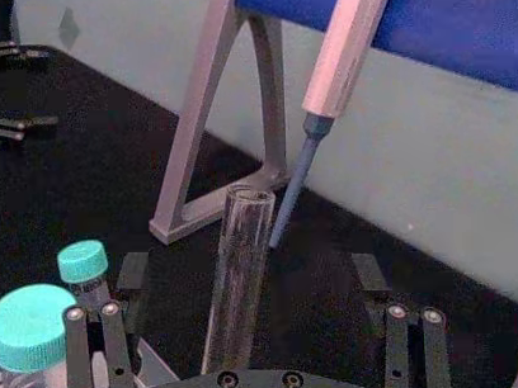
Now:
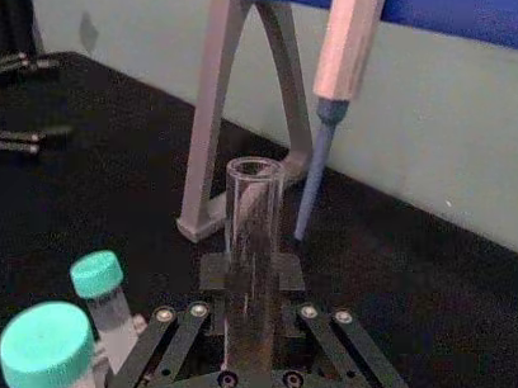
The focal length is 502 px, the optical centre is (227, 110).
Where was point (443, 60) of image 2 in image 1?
[419, 90]
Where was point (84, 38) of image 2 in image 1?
[64, 34]
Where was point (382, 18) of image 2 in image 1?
[373, 45]
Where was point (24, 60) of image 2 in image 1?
[14, 48]
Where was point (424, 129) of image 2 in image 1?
[395, 155]
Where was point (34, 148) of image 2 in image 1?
[20, 136]
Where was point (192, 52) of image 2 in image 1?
[175, 59]
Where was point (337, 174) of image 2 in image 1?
[307, 189]
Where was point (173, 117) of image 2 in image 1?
[150, 120]
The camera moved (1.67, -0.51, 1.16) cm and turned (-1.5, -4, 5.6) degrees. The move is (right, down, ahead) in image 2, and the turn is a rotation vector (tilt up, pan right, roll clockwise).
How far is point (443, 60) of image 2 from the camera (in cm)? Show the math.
In image 1: (419, 90)
Lens distortion: small
Corrected for the turn = (419, 90) rotated by (1.5, 4, -5.6) degrees = (457, 55)
Parallax in x = 457 - 443 = 14 px
Pixels from centre = 457 - 227 = 230 px
Depth = (focal length * move right - pixels from centre * move ahead) / parallax = (502 * 1.67 - 230 * 1.16) / 14 = (838.34 - 266.8) / 14 = 571.54 / 14 = 40.8 cm
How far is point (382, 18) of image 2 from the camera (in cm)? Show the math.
In image 1: (373, 45)
Lens distortion: small
Corrected for the turn = (373, 45) rotated by (1.5, 4, -5.6) degrees = (405, 14)
Parallax in x = 405 - 382 = 23 px
Pixels from centre = 405 - 227 = 178 px
Depth = (focal length * move right - pixels from centre * move ahead) / parallax = (502 * 1.67 - 178 * 1.16) / 23 = (838.34 - 206.48) / 23 = 631.86 / 23 = 27.5 cm
